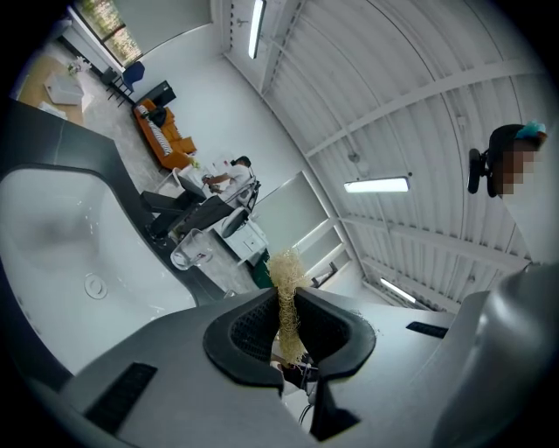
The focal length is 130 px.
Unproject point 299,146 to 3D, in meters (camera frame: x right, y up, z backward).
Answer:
(0.356, 1.791, -2.845)

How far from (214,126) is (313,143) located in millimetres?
2240

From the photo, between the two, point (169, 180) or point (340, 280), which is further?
point (340, 280)

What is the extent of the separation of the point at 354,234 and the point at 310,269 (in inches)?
66.39

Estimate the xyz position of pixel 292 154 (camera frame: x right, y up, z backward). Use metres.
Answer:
(0.202, 1.683, -3.036)

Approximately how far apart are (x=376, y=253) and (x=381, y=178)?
8.594 ft

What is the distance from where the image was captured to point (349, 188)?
2.179 meters

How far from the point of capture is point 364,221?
278.3 centimetres

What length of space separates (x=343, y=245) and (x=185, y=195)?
4.357 meters

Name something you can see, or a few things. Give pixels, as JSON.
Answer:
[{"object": "thin tuft", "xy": [286, 298]}]

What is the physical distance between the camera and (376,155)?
1.638 metres

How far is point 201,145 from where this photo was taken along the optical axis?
7.783ft

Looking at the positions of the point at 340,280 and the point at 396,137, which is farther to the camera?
the point at 340,280

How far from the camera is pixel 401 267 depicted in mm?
2580

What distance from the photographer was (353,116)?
1.487 meters

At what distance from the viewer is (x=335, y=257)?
13.131 feet

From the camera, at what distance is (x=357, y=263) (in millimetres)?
4187

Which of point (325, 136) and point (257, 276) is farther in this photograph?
point (257, 276)
